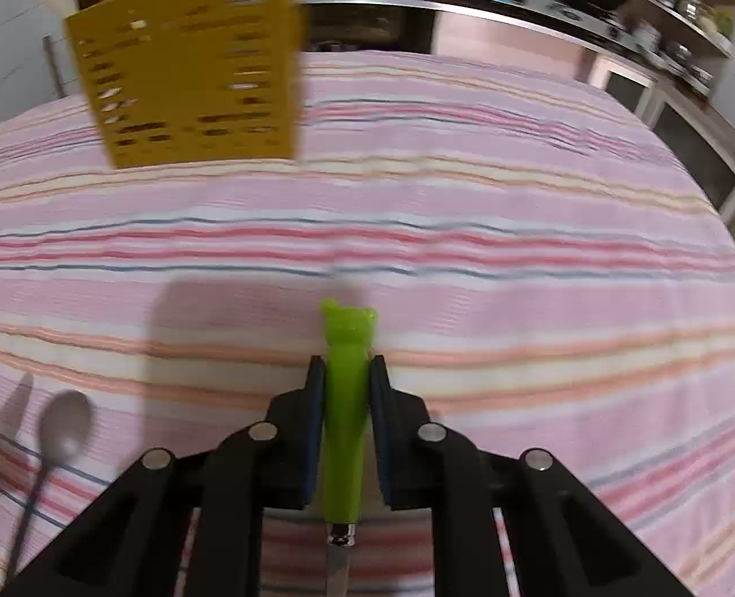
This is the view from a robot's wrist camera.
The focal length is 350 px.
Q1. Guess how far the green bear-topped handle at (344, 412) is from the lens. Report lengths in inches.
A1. 4.2

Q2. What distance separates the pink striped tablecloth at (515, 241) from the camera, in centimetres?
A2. 18.1

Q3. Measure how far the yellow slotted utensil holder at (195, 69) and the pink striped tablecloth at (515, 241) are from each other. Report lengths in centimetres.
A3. 21.0

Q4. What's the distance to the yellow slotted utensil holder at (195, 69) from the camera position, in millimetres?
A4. 155

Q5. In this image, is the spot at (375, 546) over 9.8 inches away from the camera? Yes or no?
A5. No.

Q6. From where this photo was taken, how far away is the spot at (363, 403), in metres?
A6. 0.111

